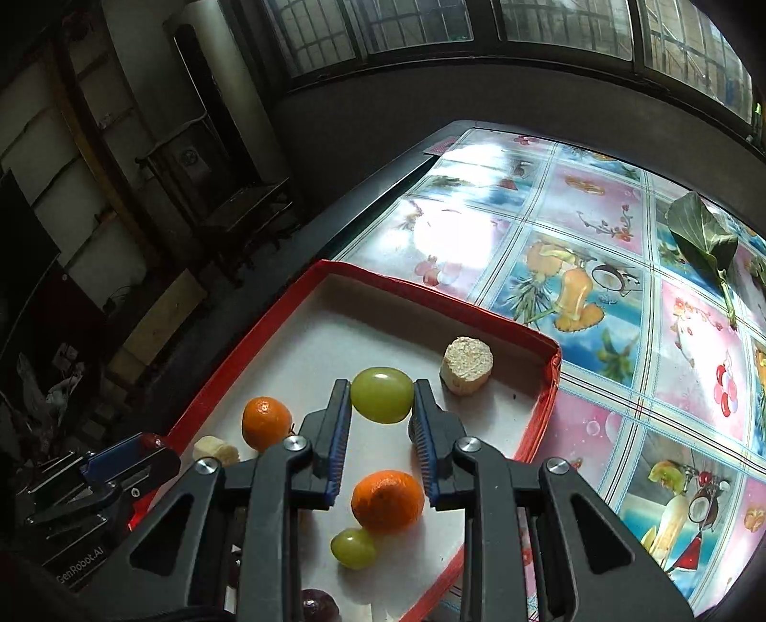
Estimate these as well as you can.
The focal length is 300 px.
If a person carried the tray at pixel <341, 320> to the green grape at pixel <381, 392>, would they be moving it farther from the camera or closer to the camera? -> closer
In terms of width, is the green grape at pixel <381, 392> smaller than 5 centimetres? Reply YES or NO. -> YES
